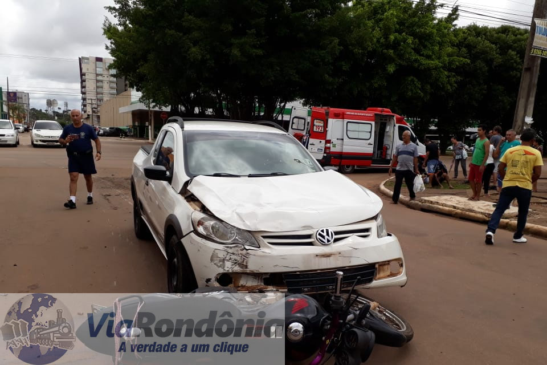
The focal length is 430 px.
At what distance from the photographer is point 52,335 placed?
2797 mm

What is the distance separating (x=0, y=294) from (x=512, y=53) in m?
33.9

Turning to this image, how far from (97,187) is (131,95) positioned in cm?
5963

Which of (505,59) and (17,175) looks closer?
(17,175)

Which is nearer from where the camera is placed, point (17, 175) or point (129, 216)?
point (129, 216)

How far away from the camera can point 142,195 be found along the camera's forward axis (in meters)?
5.26

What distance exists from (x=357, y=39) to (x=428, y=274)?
17185 millimetres

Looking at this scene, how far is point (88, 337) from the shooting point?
2654 mm

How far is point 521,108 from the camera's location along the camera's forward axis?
10664mm

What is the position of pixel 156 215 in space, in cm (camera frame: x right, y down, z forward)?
(-119, 33, 437)

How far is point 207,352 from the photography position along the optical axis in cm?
245

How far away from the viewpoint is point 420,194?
10852mm

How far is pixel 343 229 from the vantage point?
10.6 ft

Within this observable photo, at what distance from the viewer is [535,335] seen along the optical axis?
3.46 metres

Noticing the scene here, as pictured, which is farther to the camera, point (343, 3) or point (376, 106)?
point (376, 106)

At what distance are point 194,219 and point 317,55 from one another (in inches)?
623

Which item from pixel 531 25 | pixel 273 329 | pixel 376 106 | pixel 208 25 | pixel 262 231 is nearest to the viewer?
pixel 273 329

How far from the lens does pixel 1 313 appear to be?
131 inches

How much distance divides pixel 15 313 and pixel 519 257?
19.0ft

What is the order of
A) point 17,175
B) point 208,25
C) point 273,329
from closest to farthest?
1. point 273,329
2. point 17,175
3. point 208,25

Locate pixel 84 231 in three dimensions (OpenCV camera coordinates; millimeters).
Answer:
(-2752, 710, 6266)

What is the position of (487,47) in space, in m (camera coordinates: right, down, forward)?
(14.69, -9.25, 29.53)

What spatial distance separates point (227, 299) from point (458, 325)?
83.3 inches
